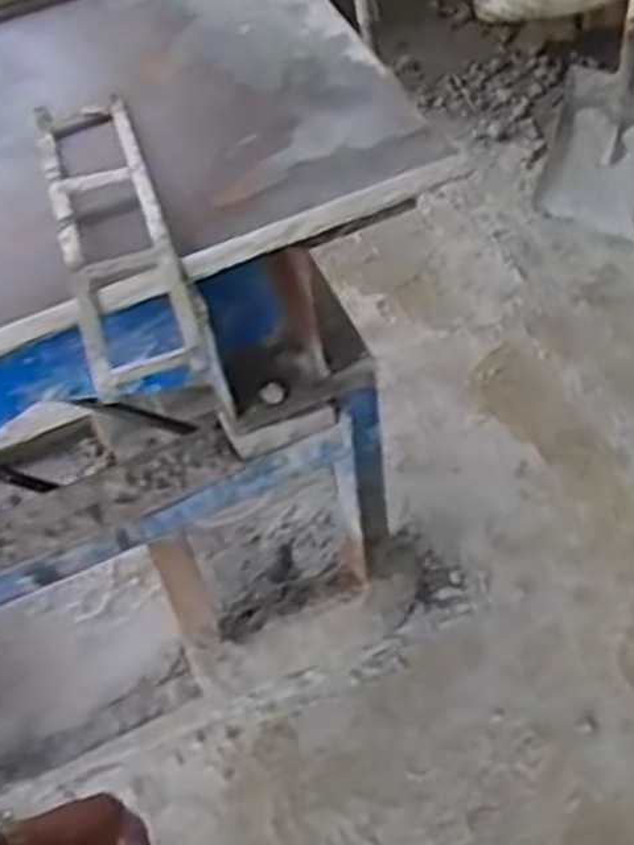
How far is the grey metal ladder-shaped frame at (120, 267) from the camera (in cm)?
86.5
